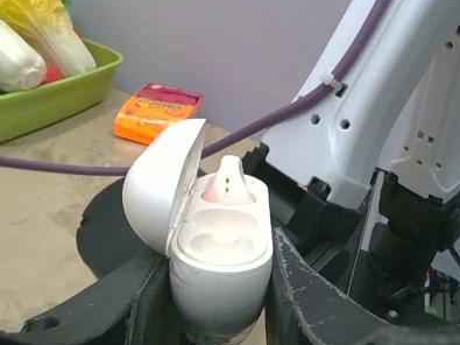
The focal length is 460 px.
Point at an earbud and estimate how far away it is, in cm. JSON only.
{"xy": [227, 190], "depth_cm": 12.2}
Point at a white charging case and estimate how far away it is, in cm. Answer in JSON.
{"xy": [217, 244], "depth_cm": 10.6}
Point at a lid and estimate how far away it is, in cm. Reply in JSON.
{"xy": [161, 178], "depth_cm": 10.8}
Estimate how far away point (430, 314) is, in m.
0.49
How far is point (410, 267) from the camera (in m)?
0.50
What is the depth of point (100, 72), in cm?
72.3
